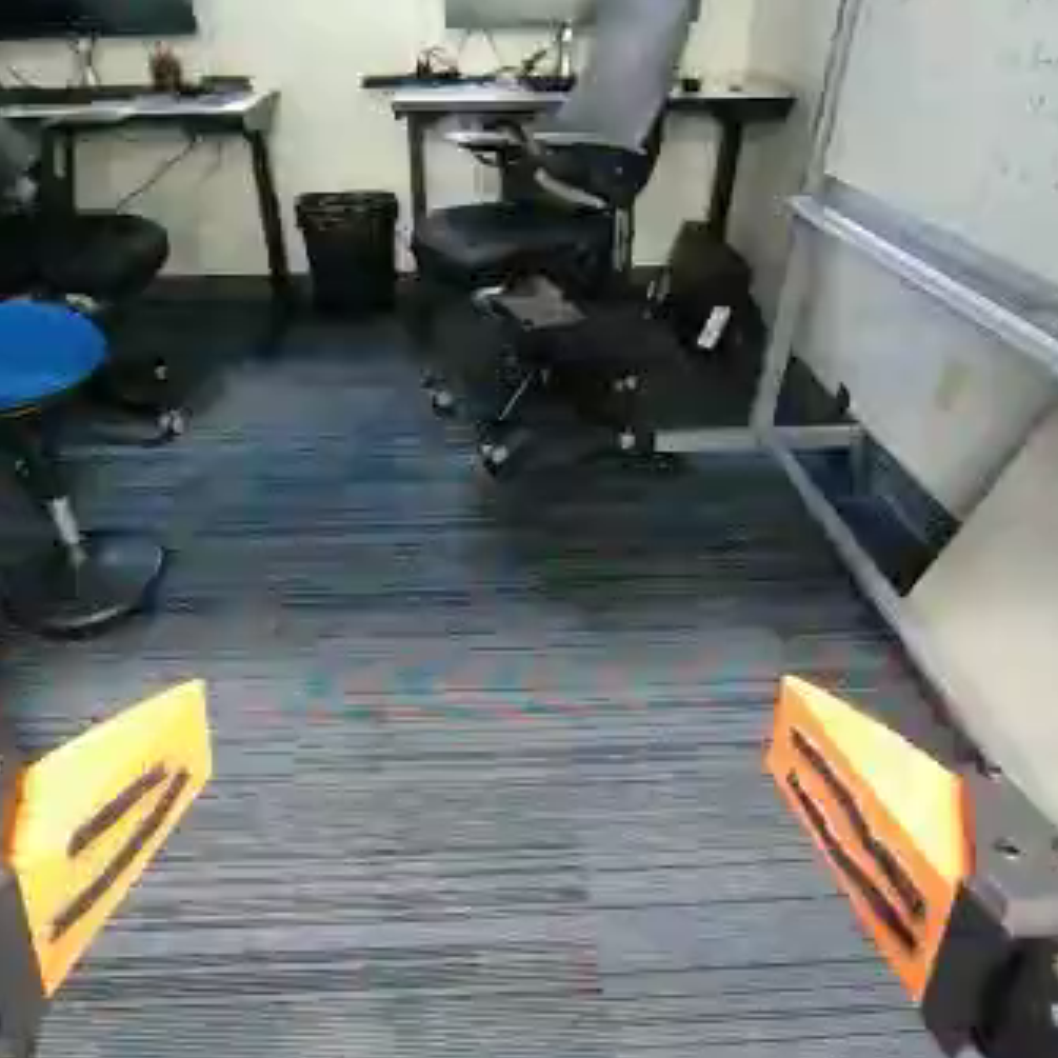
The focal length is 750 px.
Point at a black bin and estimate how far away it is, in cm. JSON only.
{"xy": [352, 225], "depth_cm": 266.8}
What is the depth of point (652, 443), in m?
1.943
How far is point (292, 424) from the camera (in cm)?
215.4
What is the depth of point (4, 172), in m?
1.875
